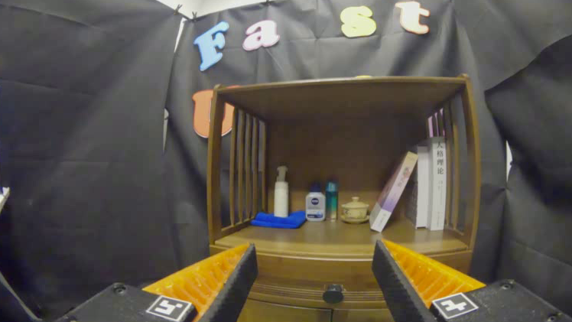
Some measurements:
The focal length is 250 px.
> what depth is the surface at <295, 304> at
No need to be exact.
42 centimetres
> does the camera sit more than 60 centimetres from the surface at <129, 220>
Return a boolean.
true
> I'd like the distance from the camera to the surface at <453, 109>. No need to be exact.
47 centimetres
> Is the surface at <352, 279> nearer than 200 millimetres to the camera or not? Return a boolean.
false
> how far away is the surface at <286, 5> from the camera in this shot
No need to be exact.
135 centimetres
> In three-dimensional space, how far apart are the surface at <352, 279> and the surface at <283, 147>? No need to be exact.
55 centimetres
